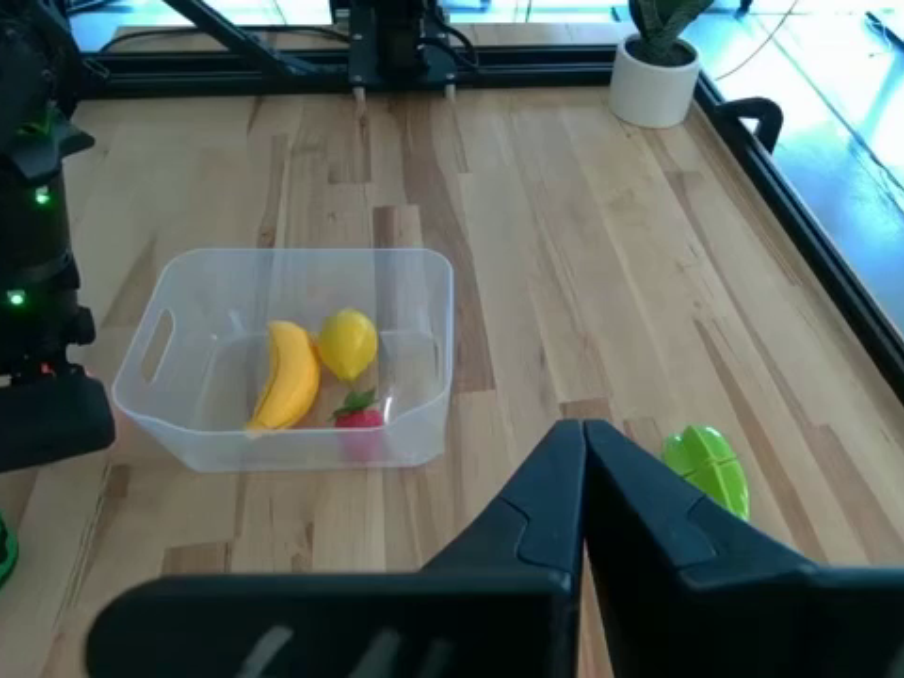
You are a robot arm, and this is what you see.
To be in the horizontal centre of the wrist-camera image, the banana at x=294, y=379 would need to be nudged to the right.
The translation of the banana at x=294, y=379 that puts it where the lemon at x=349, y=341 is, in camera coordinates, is 3.4 cm right, 2.6 cm up and 1.6 cm forward.
